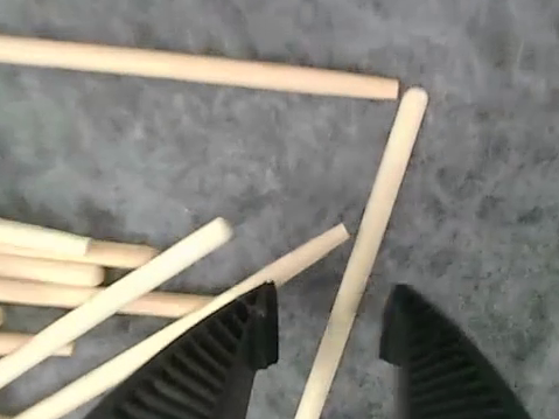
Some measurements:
(1) Work out whether pixel (30, 144) or pixel (444, 389) is the more distant one.
Solution: pixel (30, 144)
(2) From the camera's point of view, is pixel (211, 298) more than 16 cm away?
Solution: no
(3) Camera distance of pixel (364, 375), in centimeters? Just the number.
Solution: 13.2
(4) How far is pixel (419, 75) from where the picture was taken, in centimeters? Just the number.
Solution: 11.9
(5) How far away does pixel (2, 217) sit from the point where this was shot, in centimeters? Just the number.
Solution: 13.0
(6) Measure pixel (211, 298) to pixel (444, 389), straight line. (Unit: centimeters) Just the number.
Solution: 5.9
(7) What's the 3D distance pixel (2, 217) to pixel (30, 144), in centimeters? Just the number.
Solution: 1.9
